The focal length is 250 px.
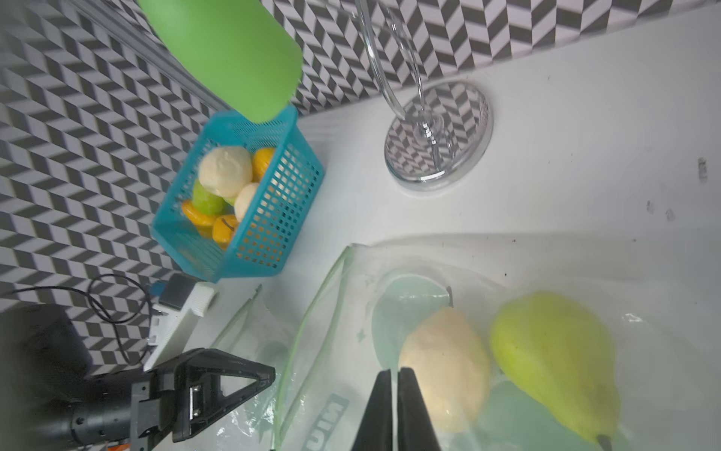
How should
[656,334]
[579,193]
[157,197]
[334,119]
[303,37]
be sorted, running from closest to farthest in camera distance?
[656,334], [579,193], [303,37], [334,119], [157,197]

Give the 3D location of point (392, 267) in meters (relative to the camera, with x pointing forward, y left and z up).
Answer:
(0.305, -0.024, -0.039)

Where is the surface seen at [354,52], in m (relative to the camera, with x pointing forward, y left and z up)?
(0.394, 0.030, 0.264)

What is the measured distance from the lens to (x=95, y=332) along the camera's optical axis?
49.2cm

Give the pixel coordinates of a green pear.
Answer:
(553, 359)

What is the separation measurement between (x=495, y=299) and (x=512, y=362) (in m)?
0.063

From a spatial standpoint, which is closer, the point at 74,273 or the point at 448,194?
the point at 448,194

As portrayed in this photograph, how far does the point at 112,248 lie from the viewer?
49.7cm

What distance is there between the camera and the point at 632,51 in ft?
0.845

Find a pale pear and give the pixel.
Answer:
(444, 363)

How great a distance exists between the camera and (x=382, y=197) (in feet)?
1.156

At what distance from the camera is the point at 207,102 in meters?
0.601

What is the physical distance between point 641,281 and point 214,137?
2.258ft

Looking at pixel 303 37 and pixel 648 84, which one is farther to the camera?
pixel 303 37

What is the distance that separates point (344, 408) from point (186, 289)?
20.7 centimetres

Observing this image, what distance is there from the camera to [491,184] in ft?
0.920

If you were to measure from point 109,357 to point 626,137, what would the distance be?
0.882m

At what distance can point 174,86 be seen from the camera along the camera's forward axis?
0.554 m

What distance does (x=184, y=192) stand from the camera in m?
0.519
